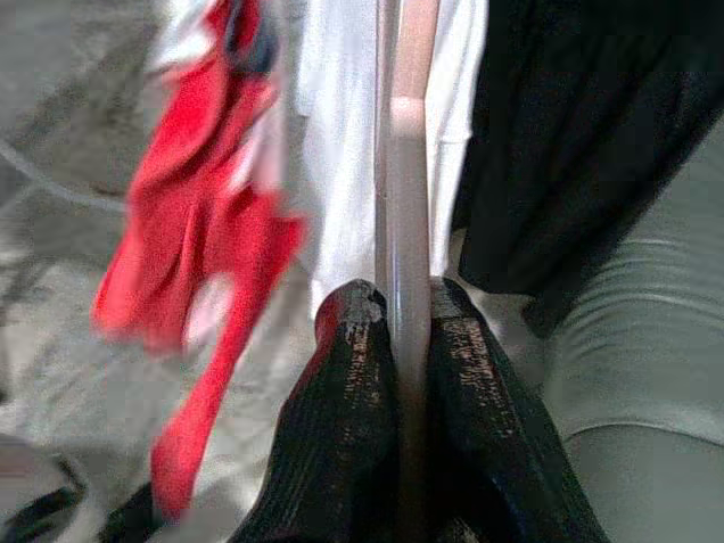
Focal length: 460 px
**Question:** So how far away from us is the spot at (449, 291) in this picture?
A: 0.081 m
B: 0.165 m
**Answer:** A

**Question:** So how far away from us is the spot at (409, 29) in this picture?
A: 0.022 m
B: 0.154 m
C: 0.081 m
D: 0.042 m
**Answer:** C

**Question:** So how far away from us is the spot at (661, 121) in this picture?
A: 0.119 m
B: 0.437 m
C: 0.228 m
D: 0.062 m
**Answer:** B

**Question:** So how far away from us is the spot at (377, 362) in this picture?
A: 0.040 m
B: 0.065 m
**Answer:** B

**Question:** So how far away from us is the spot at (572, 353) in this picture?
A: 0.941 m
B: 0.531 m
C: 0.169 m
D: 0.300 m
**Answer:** B

